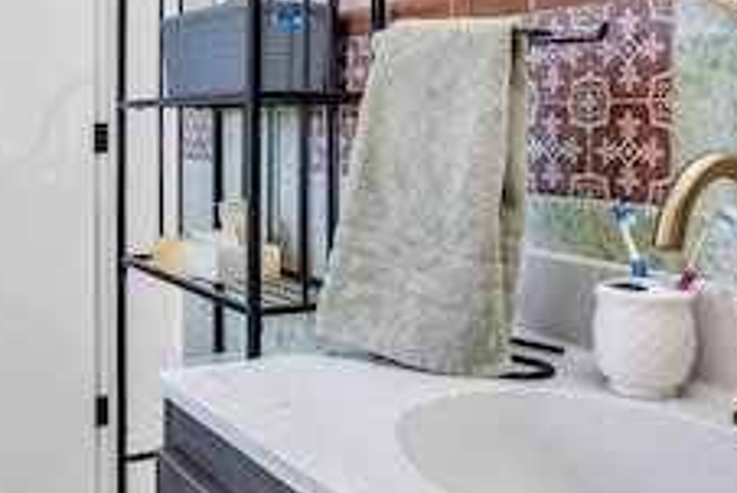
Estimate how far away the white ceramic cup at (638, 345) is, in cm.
100.6
